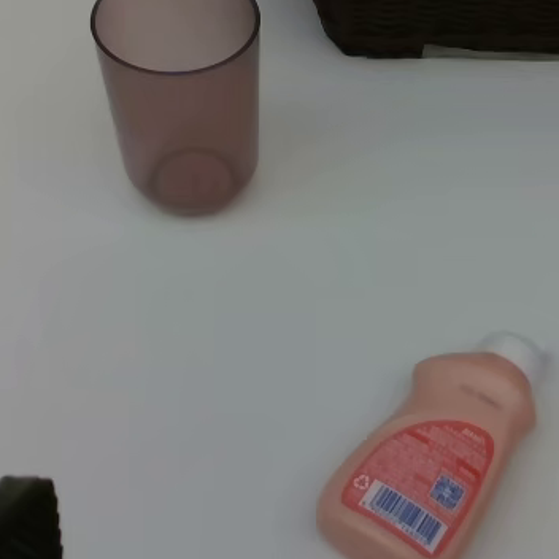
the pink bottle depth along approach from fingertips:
20.1 cm
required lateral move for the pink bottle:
right
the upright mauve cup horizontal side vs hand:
left
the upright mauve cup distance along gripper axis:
28.0 cm
